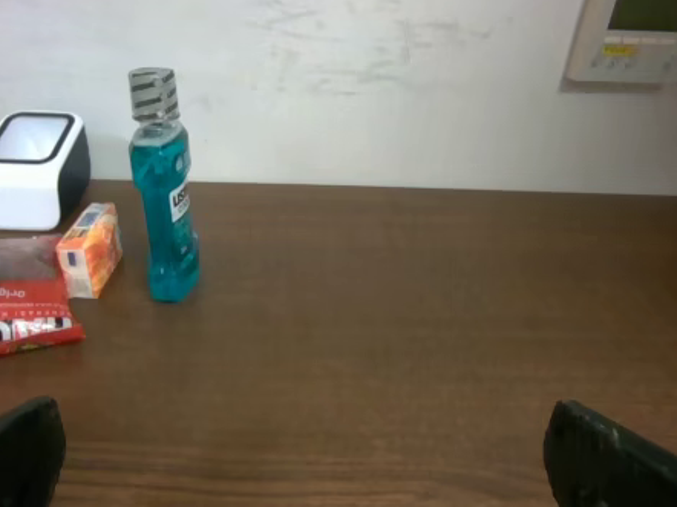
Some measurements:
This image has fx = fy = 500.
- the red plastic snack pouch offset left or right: Left 19.0 cm
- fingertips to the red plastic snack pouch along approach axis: 21.1 cm
